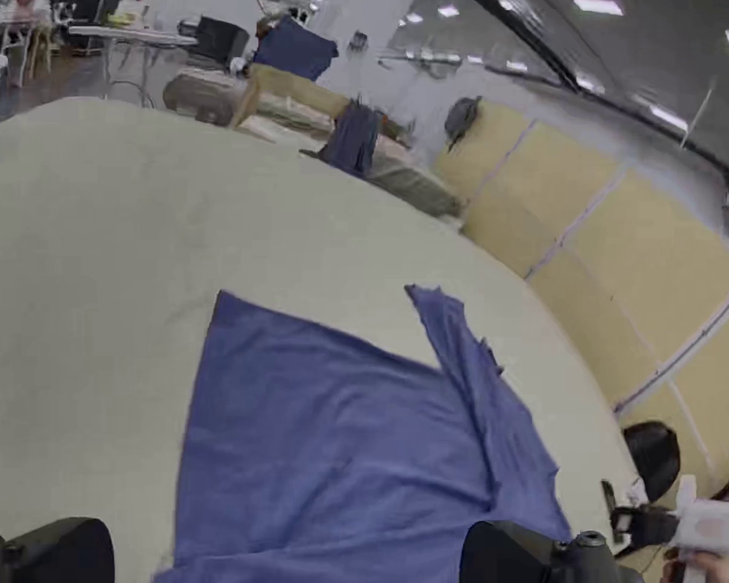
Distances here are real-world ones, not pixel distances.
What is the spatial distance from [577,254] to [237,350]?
202.3cm

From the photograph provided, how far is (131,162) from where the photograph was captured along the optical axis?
52.1cm

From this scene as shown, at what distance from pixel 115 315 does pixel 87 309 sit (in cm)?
3.2

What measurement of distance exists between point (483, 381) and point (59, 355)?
23.31 inches

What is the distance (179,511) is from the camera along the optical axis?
0.187m

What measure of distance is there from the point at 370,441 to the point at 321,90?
3.711 ft

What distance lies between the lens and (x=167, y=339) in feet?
0.979

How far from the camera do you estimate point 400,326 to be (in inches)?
22.00

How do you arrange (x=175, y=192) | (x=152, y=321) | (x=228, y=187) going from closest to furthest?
1. (x=152, y=321)
2. (x=175, y=192)
3. (x=228, y=187)

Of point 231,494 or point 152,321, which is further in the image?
point 152,321

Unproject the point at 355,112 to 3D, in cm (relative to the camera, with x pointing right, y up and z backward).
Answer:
(-0.4, 63.7, -113.4)

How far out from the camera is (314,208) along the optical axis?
741mm

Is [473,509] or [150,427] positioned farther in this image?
[473,509]

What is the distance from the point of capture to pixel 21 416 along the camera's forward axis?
0.158 m

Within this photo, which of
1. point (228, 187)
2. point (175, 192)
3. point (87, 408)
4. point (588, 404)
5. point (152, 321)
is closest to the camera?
point (87, 408)

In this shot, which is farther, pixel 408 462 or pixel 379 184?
pixel 379 184

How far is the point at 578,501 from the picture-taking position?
50.7 centimetres

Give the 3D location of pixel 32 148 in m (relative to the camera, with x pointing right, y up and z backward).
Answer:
(-0.590, 0.320, -0.406)

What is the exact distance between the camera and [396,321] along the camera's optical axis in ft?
1.853

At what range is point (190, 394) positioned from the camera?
27.0 cm

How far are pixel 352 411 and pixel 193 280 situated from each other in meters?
0.245

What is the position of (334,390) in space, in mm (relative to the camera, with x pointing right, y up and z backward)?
(-32, -110, -369)

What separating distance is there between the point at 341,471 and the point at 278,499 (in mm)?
73
